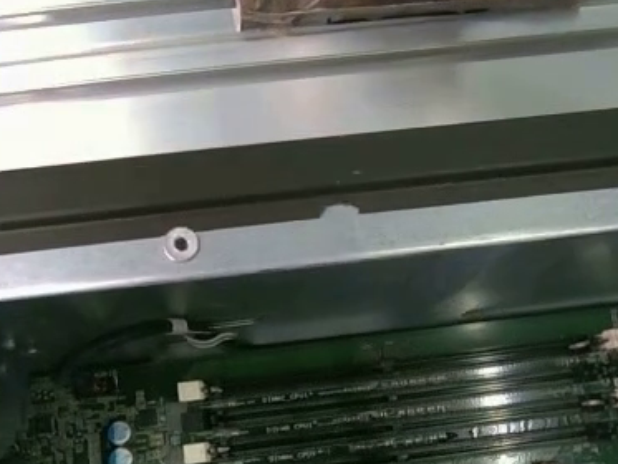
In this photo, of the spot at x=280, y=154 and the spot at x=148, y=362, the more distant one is the spot at x=148, y=362.
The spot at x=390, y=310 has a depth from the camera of 214 millimeters.
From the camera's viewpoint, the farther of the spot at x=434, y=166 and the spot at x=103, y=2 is the spot at x=103, y=2.
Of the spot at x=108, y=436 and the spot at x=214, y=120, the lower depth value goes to the spot at x=108, y=436.
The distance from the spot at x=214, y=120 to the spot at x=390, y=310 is 129 millimeters.
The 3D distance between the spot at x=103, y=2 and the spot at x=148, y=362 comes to 175 millimeters.
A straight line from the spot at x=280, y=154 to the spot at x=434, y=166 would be 22 millimeters long.
